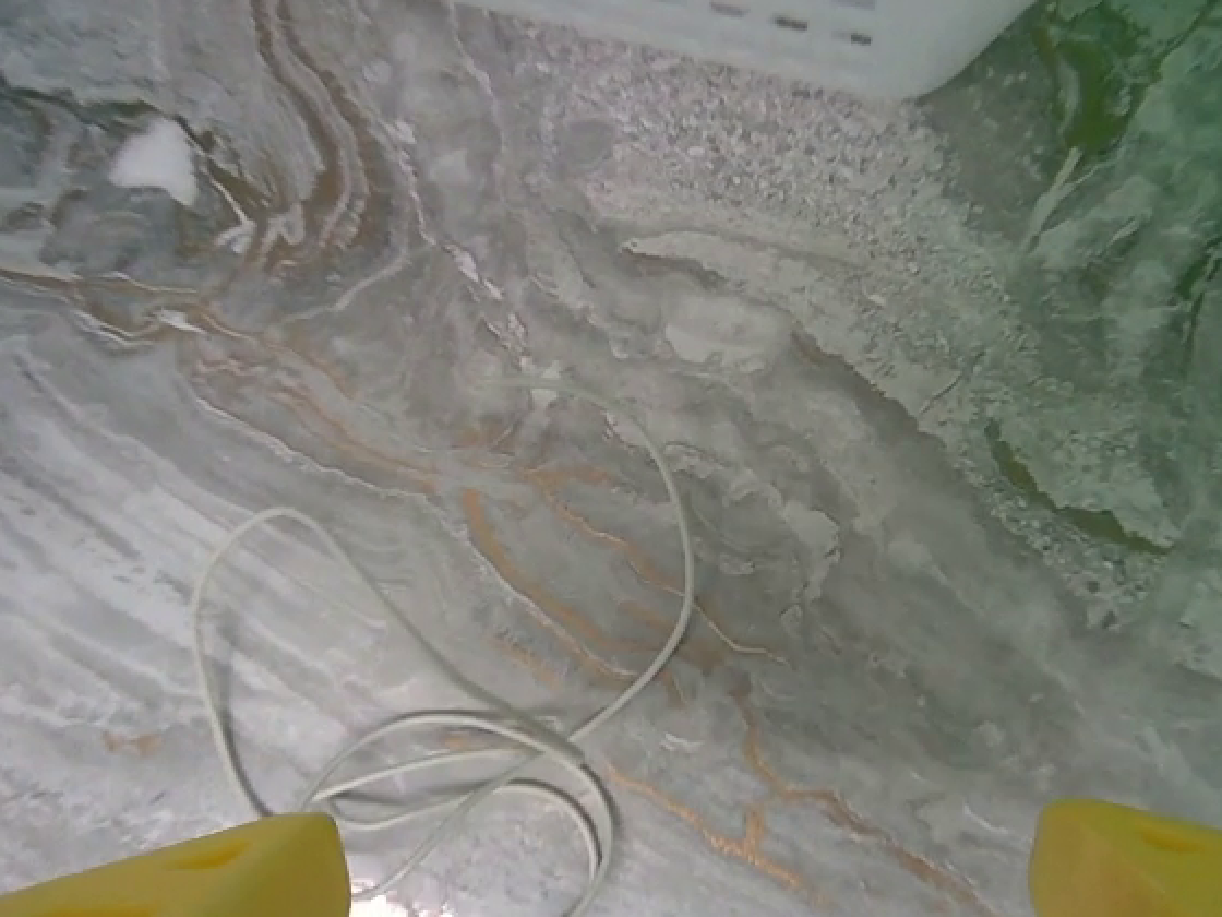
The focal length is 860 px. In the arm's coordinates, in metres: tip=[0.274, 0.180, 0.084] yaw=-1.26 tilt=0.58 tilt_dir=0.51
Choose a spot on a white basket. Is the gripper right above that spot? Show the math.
White basket: at (887, 49)
Going straight down, the gripper lands at: (733, 755)
Error right in the picture ~ 0.030 m
Error up in the picture ~ 0.117 m
Picture right, in the arm's axes = (cos(yaw), sin(yaw)) = (cos(-1.26), sin(-1.26)) = (0.306, -0.952)
Picture up, in the arm's axes = (-sin(yaw), cos(yaw)) = (0.952, 0.306)
Move = error right * picture right + error up * picture up = 0.030 * (0.306, -0.952) + 0.117 * (0.952, 0.306) = (0.121, 0.007) m
Goal = tip + move = (0.274, 0.180) + (0.121, 0.007) = (0.395, 0.187) m
Distance to move = sqrt(0.121**2 + 0.007**2) = 0.121 m
Lined up (within 0.02 m)? 0.121 >= 0.02, so no
